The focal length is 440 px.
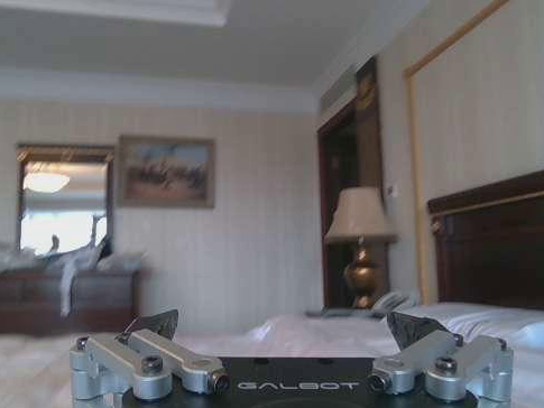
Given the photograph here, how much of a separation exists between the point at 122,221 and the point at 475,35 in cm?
282.6

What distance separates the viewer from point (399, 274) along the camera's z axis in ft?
8.797

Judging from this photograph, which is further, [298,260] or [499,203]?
[298,260]

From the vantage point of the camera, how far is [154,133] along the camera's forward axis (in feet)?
12.412

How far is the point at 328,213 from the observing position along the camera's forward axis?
3.965 metres

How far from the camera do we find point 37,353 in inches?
53.02

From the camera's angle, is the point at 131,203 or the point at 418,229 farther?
the point at 131,203

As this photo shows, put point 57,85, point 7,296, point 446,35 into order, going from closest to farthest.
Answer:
point 446,35, point 7,296, point 57,85

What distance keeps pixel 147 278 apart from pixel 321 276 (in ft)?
4.993

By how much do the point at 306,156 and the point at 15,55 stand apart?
8.201 ft

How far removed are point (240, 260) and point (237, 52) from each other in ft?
5.621

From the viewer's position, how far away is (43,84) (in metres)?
3.590

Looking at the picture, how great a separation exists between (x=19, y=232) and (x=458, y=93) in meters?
3.226

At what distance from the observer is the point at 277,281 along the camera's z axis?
385.9 cm

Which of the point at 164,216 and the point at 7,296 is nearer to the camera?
the point at 7,296

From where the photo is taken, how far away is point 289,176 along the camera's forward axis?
4.038 meters

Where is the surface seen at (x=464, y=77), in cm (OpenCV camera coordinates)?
(93.2, -61.0, 215.2)

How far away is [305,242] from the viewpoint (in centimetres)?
398.0

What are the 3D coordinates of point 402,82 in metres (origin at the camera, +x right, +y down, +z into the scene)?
(0.790, -0.739, 2.704)

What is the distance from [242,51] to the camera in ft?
11.166

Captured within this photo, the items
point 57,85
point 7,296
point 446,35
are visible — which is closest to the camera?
point 446,35

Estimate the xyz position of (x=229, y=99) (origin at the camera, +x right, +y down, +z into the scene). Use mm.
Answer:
(-387, -949, 3999)

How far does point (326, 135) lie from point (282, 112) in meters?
0.487
